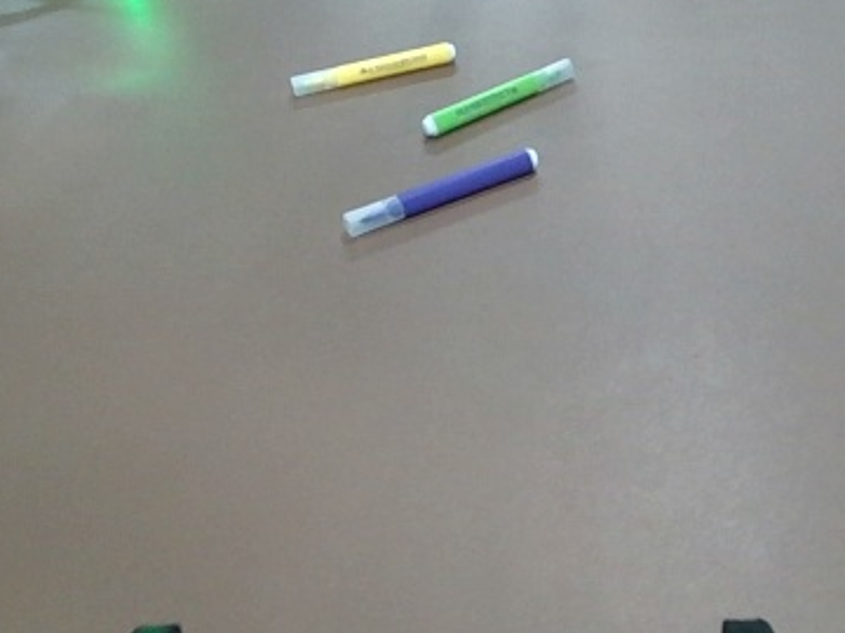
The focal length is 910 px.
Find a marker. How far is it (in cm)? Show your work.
Position in the image: (522, 162)
Edge pixels: (345, 226), (535, 158)
Size in the image = sqrt((535 - 345)^2 + (226 - 158)^2) = 202 px
True size ≈ 13.0 cm
Distance from the camera = focal length * true size / size in the image = 910 * 13.0 / 202 = 58.6 cm
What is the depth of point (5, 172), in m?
0.654
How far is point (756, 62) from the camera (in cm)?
69.3
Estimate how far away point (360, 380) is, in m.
0.453
